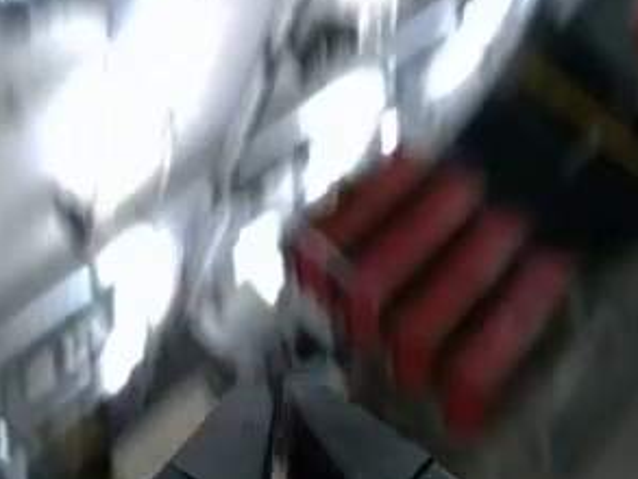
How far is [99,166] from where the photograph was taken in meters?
1.580

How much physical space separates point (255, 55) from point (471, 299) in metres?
0.827

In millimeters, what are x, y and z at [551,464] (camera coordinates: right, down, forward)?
(769, 761, 2480)

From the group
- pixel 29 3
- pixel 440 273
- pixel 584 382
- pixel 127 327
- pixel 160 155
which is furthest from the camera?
pixel 584 382

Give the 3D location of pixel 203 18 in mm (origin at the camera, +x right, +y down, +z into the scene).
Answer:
(-245, -460, 1480)

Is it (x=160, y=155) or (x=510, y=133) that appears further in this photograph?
(x=510, y=133)

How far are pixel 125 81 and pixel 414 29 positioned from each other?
94.4 centimetres

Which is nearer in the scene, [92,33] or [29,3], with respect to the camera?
[29,3]

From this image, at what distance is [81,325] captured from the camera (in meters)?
1.962

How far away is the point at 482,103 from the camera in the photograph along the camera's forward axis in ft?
8.624

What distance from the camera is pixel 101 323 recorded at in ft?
6.634

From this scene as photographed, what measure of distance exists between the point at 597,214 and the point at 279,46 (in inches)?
54.12

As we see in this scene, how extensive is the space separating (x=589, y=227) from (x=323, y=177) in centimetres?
93.9

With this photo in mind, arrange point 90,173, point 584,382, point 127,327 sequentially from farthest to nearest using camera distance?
point 584,382 > point 127,327 > point 90,173

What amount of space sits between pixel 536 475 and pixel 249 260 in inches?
47.49

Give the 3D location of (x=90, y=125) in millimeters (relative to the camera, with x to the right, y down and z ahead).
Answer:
(-489, -244, 1470)

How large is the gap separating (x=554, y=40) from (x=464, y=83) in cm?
31.1

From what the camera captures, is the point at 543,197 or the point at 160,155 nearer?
the point at 160,155

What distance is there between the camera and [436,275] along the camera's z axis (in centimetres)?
194.4

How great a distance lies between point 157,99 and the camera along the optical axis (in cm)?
155.4

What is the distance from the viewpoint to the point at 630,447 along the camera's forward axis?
2488mm

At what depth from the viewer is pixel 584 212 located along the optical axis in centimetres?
255.8

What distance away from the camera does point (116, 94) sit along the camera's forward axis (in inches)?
57.52
